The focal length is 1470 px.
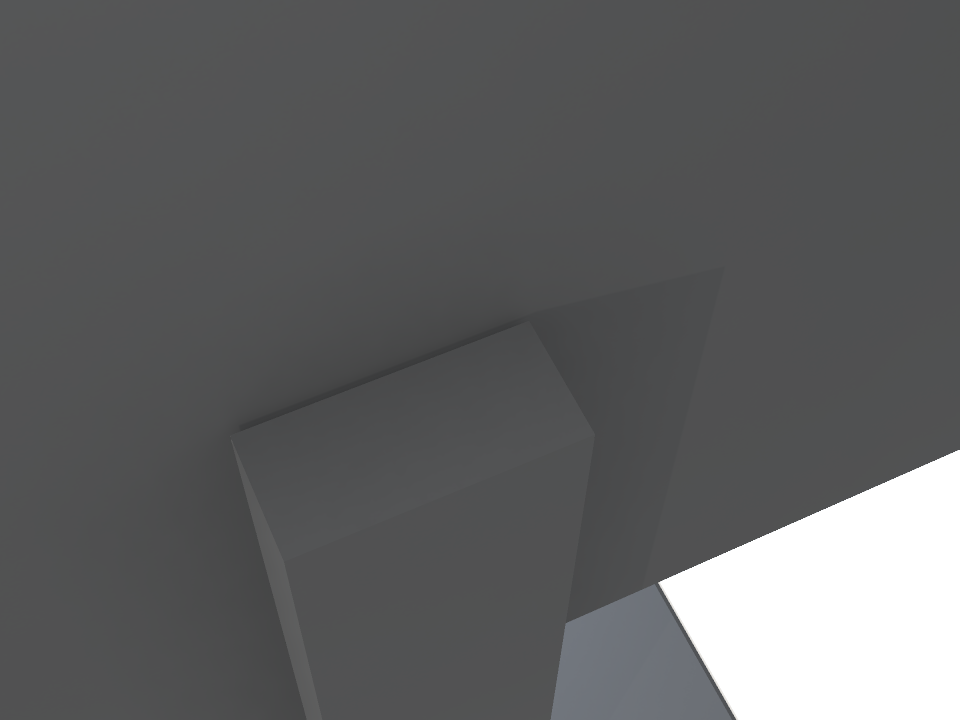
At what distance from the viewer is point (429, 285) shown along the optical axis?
235mm

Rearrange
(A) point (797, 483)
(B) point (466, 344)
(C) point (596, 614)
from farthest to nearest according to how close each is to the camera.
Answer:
(C) point (596, 614)
(A) point (797, 483)
(B) point (466, 344)

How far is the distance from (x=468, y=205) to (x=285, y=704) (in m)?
0.17

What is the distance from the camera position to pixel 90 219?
189 millimetres

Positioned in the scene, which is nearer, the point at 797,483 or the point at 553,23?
the point at 553,23

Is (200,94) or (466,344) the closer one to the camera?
(200,94)

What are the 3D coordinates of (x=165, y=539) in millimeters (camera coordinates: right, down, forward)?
(-57, 32, 263)

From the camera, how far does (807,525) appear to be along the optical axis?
545 mm

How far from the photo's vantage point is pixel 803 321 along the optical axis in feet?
1.01

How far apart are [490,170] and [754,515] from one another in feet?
0.66

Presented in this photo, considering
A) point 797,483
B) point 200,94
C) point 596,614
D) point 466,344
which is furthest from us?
point 596,614

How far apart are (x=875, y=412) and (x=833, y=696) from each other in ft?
0.58

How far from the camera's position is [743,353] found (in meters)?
0.31

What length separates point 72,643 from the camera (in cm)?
27.9

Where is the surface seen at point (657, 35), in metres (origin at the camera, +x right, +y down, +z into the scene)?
(0.025, -0.046, 0.210)

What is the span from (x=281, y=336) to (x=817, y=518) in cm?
36.0

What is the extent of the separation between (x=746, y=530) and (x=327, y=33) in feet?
0.83

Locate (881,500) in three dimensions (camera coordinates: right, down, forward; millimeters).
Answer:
(151, 53, 551)

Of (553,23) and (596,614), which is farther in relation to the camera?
(596,614)

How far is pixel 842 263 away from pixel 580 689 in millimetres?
247

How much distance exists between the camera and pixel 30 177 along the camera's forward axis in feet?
0.58

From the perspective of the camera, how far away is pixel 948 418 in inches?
15.67

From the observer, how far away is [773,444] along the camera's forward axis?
357 millimetres
